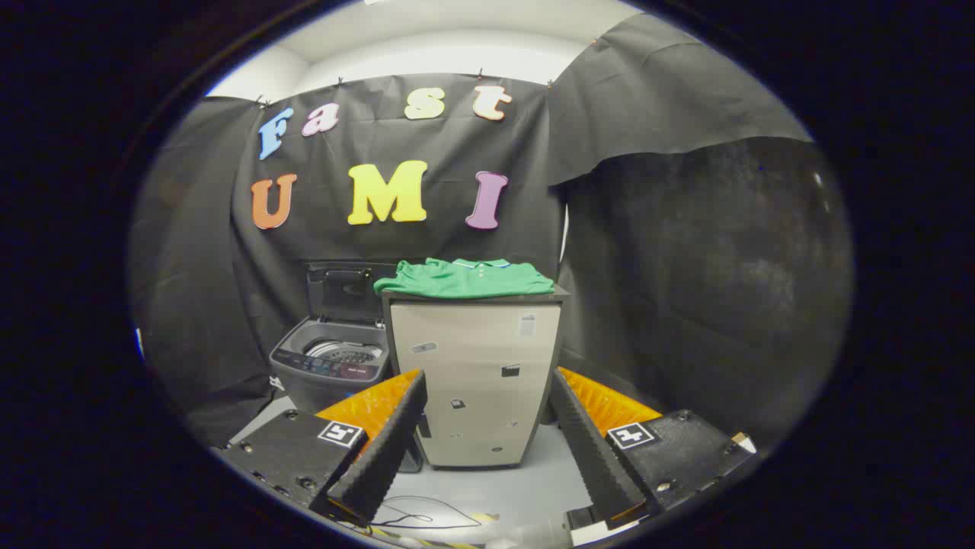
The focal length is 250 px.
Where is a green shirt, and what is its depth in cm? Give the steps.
Location: (461, 279)
Edge pixels: (395, 277), (552, 281)
Size in the image = √((552 − 395)² + (281 − 277)²) = 157 px
Real size ≈ 36.6 cm
Depth = focal length × real size ÷ size in the image = 250 × 36.6 ÷ 157 = 58.3 cm
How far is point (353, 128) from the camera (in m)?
0.817
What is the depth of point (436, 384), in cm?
52.7
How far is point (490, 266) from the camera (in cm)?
67.3
